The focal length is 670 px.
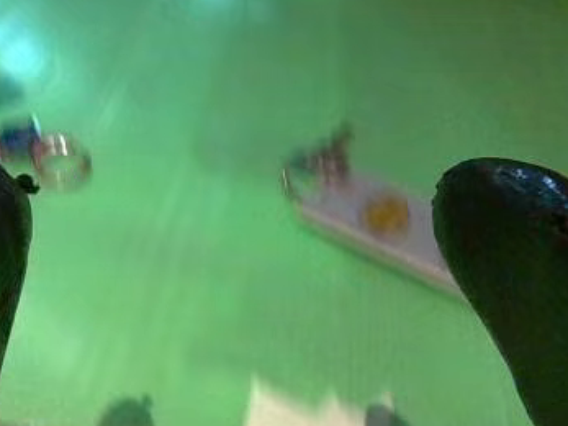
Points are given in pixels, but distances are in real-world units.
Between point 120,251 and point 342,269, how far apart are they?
90 mm

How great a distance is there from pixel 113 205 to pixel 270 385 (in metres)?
0.101

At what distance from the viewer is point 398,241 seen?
0.287 metres

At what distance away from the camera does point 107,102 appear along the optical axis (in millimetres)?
324

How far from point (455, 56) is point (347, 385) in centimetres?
26.2

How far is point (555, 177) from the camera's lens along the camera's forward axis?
3.56 inches

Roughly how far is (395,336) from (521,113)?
19.2 cm

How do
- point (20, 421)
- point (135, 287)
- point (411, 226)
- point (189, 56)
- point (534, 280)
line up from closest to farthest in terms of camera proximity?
1. point (534, 280)
2. point (20, 421)
3. point (135, 287)
4. point (411, 226)
5. point (189, 56)

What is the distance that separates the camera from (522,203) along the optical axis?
87 millimetres

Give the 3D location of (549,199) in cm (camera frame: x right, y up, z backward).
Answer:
(3.2, 0.2, -8.5)

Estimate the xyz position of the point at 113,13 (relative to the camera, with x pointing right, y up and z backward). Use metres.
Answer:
(-0.108, 0.126, -0.395)

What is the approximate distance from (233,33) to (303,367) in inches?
9.27

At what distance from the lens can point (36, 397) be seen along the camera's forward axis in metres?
0.207

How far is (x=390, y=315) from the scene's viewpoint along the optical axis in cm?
26.1

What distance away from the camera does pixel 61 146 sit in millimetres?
293

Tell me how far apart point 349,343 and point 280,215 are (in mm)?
66

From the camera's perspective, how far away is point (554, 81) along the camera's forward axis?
0.423 meters

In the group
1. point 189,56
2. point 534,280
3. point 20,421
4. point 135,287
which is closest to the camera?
point 534,280

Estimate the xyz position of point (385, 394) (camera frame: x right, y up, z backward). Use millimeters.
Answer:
(34, -62, -236)

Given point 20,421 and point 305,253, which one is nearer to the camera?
point 20,421

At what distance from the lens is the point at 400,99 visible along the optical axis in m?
0.373

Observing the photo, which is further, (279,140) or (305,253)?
(279,140)

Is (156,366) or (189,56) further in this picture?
(189,56)
